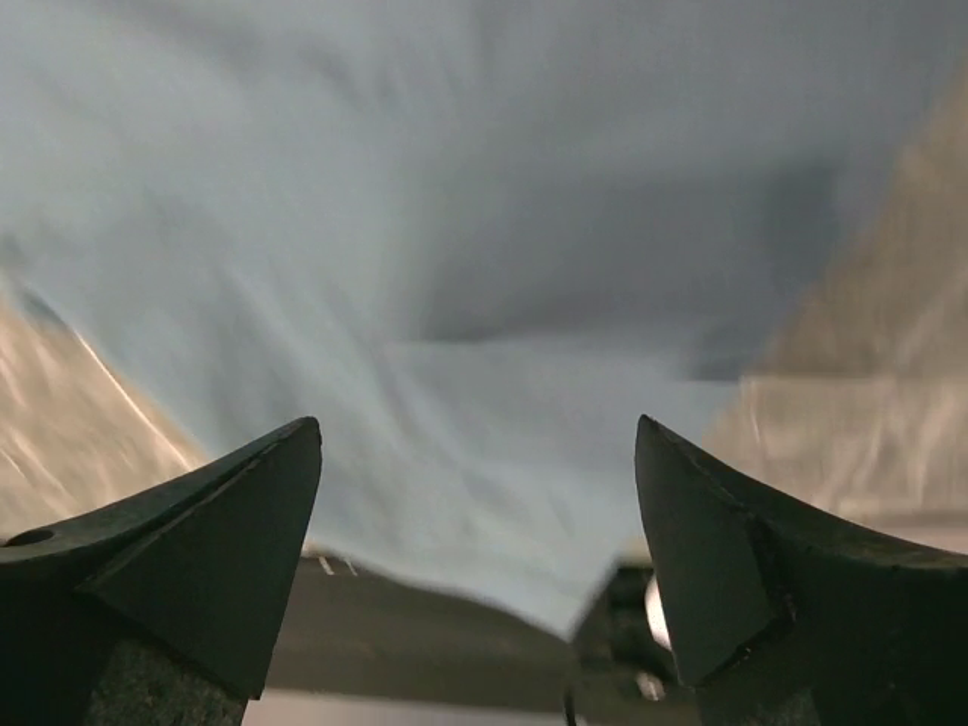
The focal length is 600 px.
pointing line of jaws within 0.5 inches of the cloth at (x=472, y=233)
True or false?
false
